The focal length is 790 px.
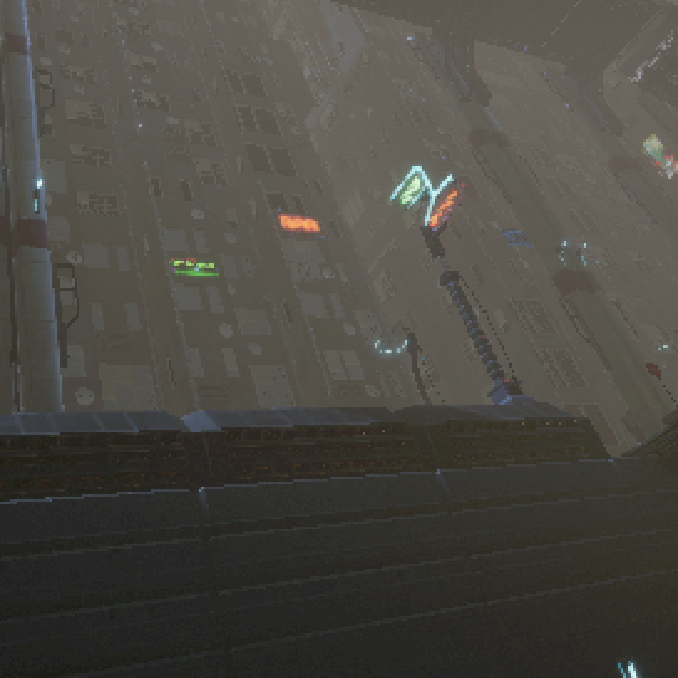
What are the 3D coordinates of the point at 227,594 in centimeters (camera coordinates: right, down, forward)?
(-209, 439, 1529)

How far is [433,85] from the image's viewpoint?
55.9 metres

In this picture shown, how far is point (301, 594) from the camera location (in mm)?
16073

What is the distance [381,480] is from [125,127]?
24322 millimetres

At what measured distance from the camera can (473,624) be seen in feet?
58.1

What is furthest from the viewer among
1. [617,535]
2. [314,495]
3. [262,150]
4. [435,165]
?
[435,165]

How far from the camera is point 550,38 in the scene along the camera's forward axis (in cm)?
4595

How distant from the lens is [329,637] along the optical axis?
15.9 metres

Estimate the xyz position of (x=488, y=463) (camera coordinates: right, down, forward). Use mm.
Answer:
(3566, 2826, 21172)

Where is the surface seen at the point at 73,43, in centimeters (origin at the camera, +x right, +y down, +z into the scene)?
(-1429, -1580, 3931)

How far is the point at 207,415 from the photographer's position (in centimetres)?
1820

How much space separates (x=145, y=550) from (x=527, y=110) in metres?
54.1

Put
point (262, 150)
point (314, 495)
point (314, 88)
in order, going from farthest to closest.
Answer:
point (314, 88) > point (262, 150) > point (314, 495)

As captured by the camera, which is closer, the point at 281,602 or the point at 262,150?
the point at 281,602

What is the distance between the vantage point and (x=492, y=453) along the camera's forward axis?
21.6 meters

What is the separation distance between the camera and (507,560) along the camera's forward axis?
753 inches

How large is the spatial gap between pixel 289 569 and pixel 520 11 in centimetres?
3712

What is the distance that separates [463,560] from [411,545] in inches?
50.5

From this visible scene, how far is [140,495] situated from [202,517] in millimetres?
1317

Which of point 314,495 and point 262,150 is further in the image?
point 262,150

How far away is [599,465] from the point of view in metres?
22.5

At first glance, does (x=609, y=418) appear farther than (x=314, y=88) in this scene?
No

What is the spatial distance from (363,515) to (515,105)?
1941 inches
